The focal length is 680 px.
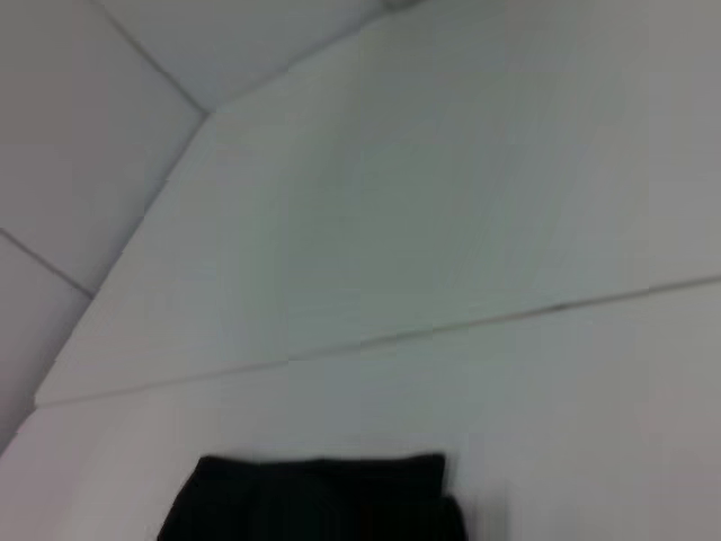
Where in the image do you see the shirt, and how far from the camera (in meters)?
(317,500), 0.436 meters

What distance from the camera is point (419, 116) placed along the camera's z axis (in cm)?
70.7

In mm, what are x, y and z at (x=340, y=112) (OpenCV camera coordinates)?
(-33, -199, 843)

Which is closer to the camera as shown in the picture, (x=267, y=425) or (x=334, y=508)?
(x=334, y=508)

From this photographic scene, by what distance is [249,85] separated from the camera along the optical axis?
1124mm

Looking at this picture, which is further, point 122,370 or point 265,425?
point 122,370

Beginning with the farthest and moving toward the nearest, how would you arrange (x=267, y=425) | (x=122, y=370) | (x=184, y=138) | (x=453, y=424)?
(x=184, y=138), (x=122, y=370), (x=267, y=425), (x=453, y=424)

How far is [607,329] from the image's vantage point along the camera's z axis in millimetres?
390

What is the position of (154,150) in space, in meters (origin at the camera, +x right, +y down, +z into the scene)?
(-0.337, -0.195, 1.091)

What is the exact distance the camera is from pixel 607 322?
15.47 inches

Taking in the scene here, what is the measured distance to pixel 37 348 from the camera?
907 mm

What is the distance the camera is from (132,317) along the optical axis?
826mm

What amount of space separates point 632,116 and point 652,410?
0.806 ft

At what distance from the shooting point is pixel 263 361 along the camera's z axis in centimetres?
58.9

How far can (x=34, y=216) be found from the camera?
929 millimetres

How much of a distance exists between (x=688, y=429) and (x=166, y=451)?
0.427m

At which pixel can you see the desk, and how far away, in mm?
(586, 395), 371 mm

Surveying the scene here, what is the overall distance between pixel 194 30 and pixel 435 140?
57.6 centimetres

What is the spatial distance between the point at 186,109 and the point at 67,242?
1.058 ft
